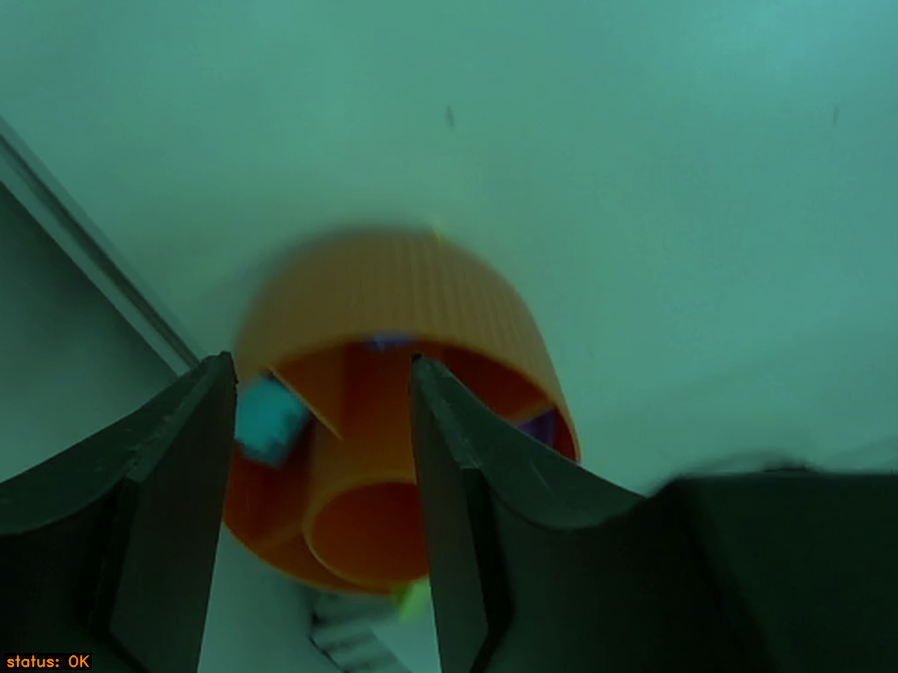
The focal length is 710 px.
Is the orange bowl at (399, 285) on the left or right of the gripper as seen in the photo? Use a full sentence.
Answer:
Relative to my fingers, the orange bowl at (399, 285) is on my right.
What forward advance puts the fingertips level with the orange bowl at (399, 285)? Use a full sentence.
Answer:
Only counting the approach direction, the orange bowl at (399, 285) is forward of the fingertip plane by 0.081m.
